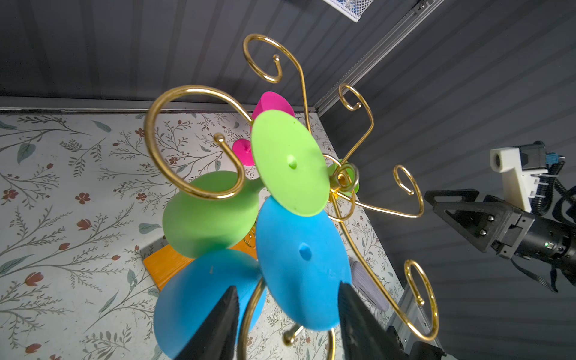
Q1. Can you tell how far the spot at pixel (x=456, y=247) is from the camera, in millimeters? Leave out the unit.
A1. 637

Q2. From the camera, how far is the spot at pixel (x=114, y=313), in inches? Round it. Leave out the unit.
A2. 11

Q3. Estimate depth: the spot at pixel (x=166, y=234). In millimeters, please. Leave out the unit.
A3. 207

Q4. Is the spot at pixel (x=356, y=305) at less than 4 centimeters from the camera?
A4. No.

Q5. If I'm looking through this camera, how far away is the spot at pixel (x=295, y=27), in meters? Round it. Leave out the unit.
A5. 0.46

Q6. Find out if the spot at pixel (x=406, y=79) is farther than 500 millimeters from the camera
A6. Yes.

